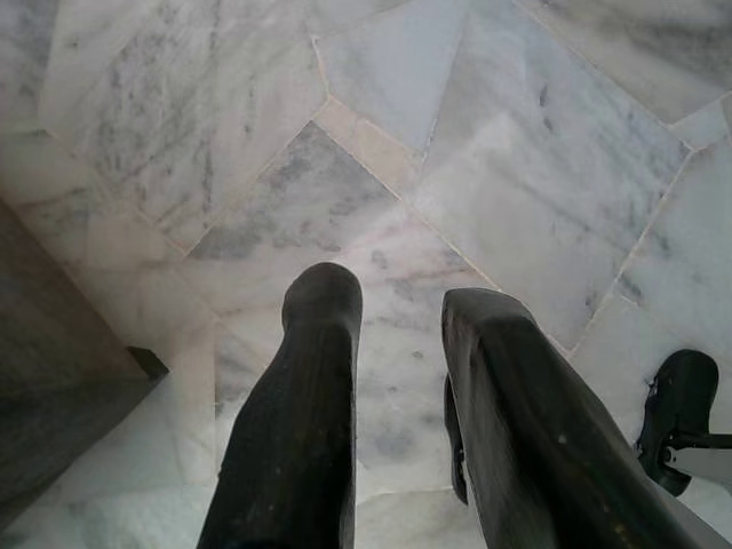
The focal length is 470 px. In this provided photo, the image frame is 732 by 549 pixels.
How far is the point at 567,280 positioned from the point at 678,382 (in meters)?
0.177

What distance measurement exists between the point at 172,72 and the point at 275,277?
357 mm

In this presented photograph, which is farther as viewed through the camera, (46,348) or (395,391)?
(395,391)

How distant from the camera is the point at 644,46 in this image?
62.2 centimetres

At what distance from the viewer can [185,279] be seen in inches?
26.93

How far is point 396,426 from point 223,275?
12.80 inches

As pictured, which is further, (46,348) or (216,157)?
(216,157)

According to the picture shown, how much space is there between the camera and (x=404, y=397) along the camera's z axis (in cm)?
63.6

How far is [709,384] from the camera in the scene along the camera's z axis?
1.853ft

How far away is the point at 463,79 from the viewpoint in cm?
64.6

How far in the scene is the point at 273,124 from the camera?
677 millimetres

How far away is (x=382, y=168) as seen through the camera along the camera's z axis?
652mm

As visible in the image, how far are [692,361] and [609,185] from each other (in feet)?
0.804

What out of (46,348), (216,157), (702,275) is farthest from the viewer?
(216,157)

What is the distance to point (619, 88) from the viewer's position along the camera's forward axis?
0.623 metres

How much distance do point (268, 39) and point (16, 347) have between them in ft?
1.721

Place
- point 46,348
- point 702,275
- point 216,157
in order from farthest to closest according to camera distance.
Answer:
1. point 216,157
2. point 702,275
3. point 46,348

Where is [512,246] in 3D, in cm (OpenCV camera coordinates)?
(19.3, -3.8, 62.7)

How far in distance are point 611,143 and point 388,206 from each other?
0.310 metres

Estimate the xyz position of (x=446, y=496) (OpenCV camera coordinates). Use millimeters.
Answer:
(104, 300, 626)

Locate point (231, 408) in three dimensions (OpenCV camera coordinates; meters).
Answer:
(-0.198, 0.193, 0.667)

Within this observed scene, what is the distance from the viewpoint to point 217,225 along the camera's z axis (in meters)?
0.681
